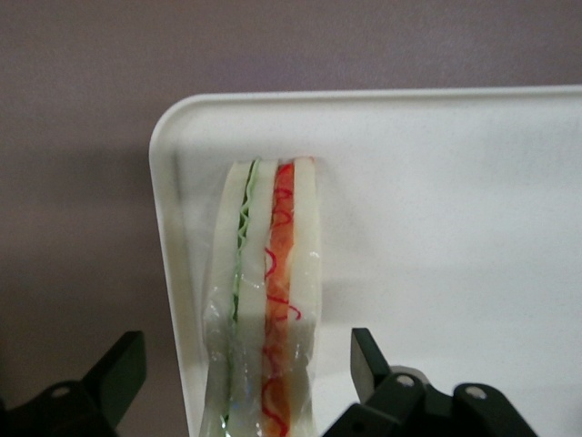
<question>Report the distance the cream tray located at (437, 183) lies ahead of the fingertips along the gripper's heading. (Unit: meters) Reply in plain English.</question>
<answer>To be level with the cream tray located at (437, 183), the gripper must still advance 0.053 meters.</answer>
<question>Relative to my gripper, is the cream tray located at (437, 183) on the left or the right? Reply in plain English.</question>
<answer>The cream tray located at (437, 183) lies to the gripper's right.</answer>
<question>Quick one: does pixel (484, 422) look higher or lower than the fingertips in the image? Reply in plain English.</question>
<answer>Pixel (484, 422) is lower in the image.</answer>
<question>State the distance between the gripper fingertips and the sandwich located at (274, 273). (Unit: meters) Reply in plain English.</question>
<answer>The gap from the gripper tips to the sandwich located at (274, 273) is around 0.034 meters.</answer>
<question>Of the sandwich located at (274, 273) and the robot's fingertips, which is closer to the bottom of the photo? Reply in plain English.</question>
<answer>The robot's fingertips are nearer the bottom of the photo than the sandwich located at (274, 273).</answer>
